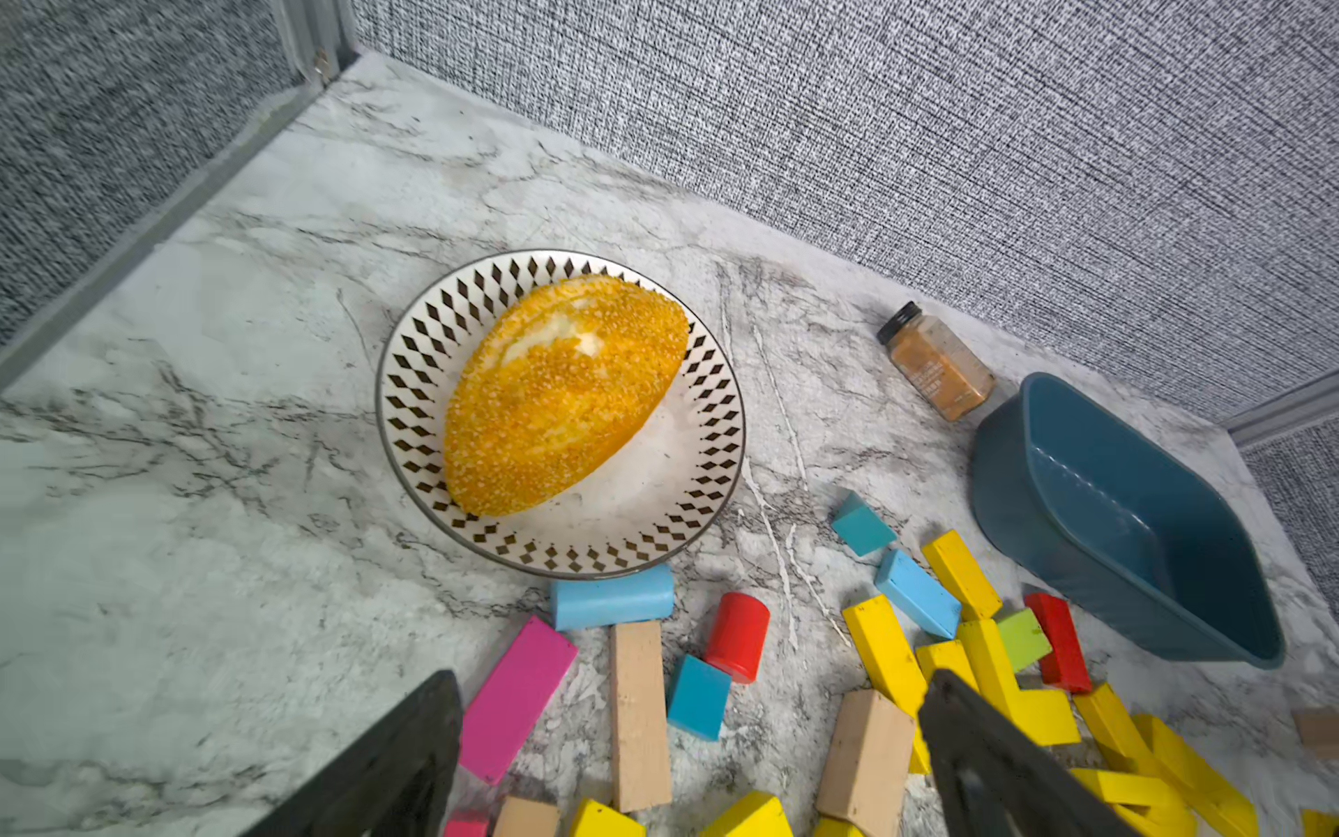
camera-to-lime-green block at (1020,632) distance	12.9 inches
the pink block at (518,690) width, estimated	1.1 inches
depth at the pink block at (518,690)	8.3 inches
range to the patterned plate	10.8 inches
